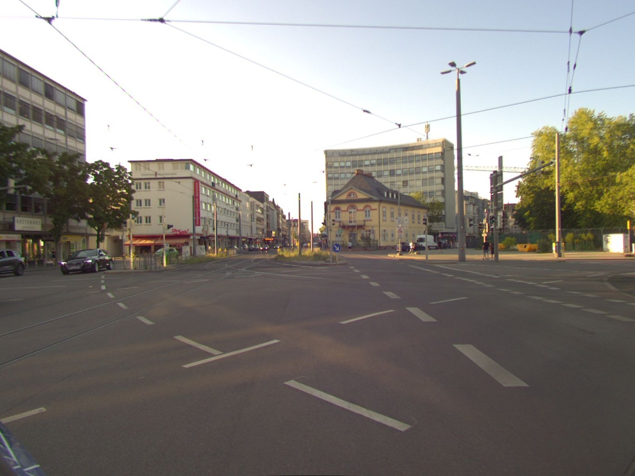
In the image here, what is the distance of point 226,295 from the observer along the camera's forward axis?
36.9 ft

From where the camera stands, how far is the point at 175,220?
66.4m

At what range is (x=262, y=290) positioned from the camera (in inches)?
493

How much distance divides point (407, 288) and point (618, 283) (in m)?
6.45

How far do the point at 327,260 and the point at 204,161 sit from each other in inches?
641

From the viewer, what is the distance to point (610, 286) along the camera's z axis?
1131 cm

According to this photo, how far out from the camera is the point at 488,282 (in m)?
13.2

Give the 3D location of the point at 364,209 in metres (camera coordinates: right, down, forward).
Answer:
(8.49, -5.10, 72.27)

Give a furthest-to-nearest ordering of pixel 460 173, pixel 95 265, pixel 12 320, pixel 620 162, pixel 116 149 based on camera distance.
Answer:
pixel 620 162
pixel 460 173
pixel 95 265
pixel 116 149
pixel 12 320

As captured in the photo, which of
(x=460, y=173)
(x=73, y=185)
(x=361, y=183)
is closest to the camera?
(x=460, y=173)

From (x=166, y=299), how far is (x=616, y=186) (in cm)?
6776

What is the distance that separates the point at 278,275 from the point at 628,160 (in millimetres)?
62152

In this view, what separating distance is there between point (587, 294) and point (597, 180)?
209ft

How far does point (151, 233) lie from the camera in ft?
218

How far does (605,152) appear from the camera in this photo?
193 feet

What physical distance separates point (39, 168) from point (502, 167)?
36125mm

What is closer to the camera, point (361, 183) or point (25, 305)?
point (25, 305)

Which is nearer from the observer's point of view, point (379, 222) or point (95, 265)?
point (95, 265)

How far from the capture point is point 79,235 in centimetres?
4769

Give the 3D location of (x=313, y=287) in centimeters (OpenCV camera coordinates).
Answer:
(-15, 159, 1313)

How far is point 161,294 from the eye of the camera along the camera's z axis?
12.3 metres

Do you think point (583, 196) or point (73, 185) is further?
point (583, 196)

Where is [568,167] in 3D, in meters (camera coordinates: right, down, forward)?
(37.64, -10.26, 59.70)
